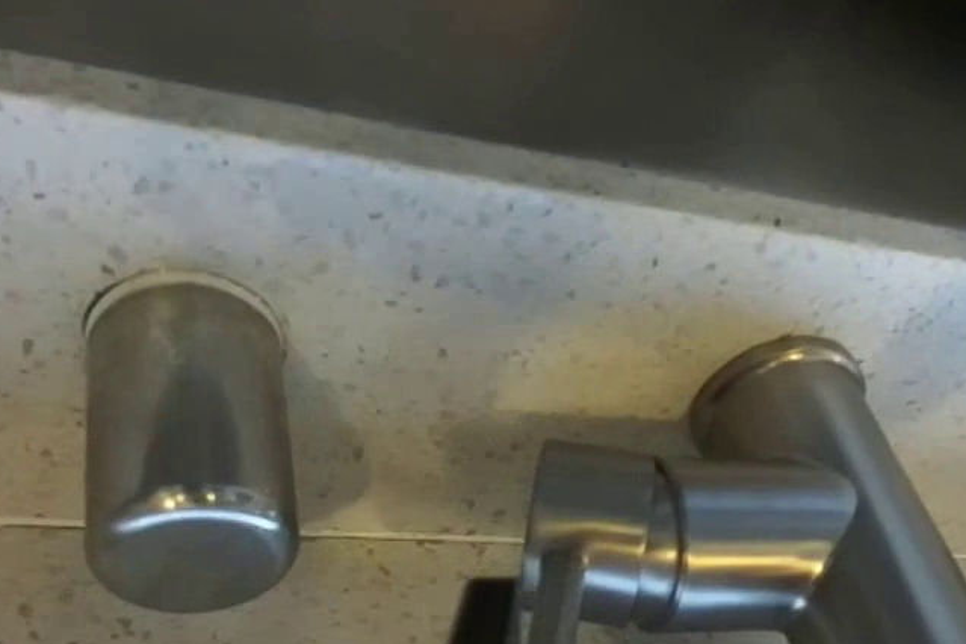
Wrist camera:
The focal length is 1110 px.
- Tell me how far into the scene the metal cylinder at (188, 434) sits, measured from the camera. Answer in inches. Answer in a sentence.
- The distance between the lens and the metal cylinder at (188, 434) is 9.0 in.
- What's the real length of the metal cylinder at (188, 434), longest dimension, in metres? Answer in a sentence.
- Physically, the metal cylinder at (188, 434) is about 0.077 m in length.
